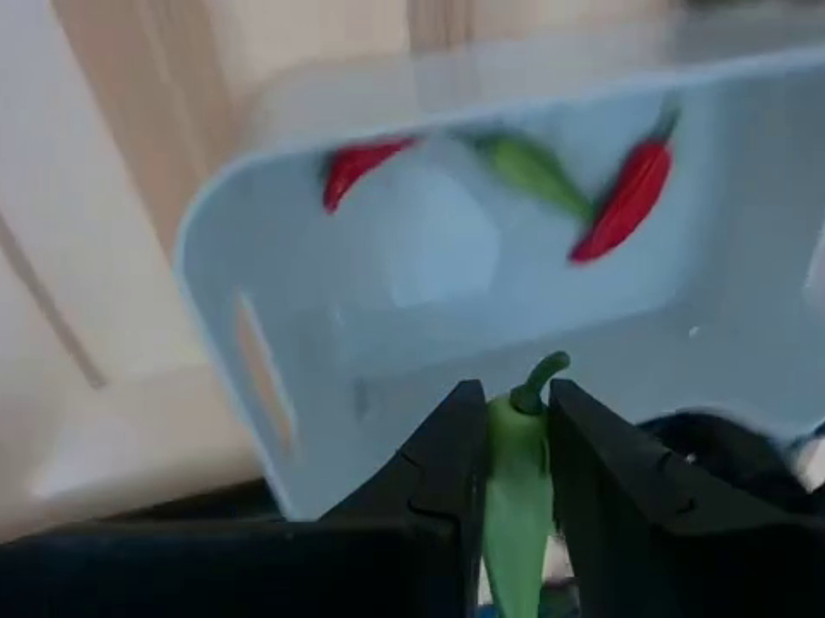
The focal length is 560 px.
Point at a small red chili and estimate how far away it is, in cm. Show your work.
Location: (645, 174)
Edges: (595, 259), (676, 121)
Size in pixels = sqrt((676 - 595)^2 + (259 - 121)^2) = 160 px
True size ≈ 5.8 cm
Depth = focal length * true size / size in pixels = 560 * 5.8 / 160 = 20.3 cm
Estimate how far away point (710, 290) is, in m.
0.240
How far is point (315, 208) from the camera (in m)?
0.184
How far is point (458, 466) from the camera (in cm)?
7.0
